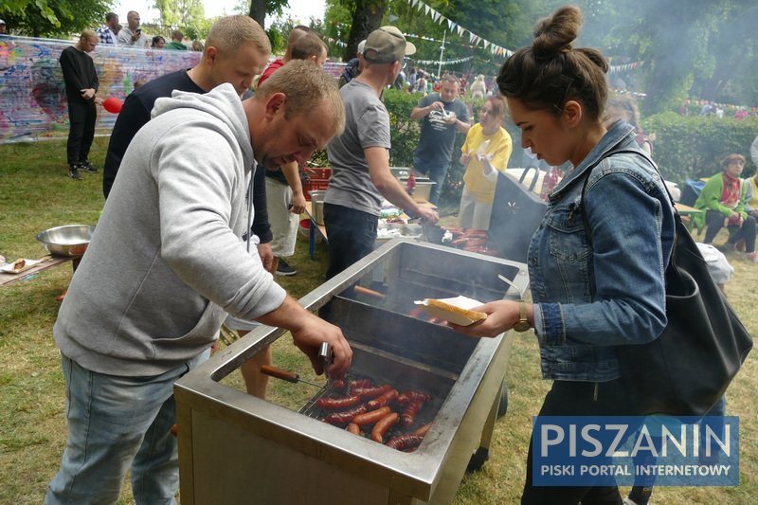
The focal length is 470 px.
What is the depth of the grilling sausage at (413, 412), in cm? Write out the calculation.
Edge pixels: (419, 398), (404, 426)
Physical size ≈ 14.7 cm
Size in the image = √((419 − 404)² + (426 − 398)²) = 32 px
Depth = focal length × physical size ÷ size in the image = 470 × 14.7 ÷ 32 = 215.9 cm
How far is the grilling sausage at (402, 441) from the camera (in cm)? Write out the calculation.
Edge pixels: (386, 443), (421, 441)
Physical size ≈ 14.8 cm
Size in the image = √((421 − 386)² + (443 − 441)²) = 35 px
Depth = focal length × physical size ÷ size in the image = 470 × 14.8 ÷ 35 = 198.7 cm
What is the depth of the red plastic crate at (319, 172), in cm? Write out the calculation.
Edge pixels: (304, 172), (331, 172)
Physical size ≈ 36.2 cm
Size in the image = 331 − 304 = 27 px
Depth = focal length × physical size ÷ size in the image = 470 × 36.2 ÷ 27 = 630.1 cm
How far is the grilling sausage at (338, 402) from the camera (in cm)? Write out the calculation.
Edge pixels: (316, 404), (360, 401)
Physical size ≈ 21.0 cm
Size in the image = √((360 − 316)² + (404 − 401)²) = 44 px
Depth = focal length × physical size ÷ size in the image = 470 × 21.0 ÷ 44 = 224.3 cm
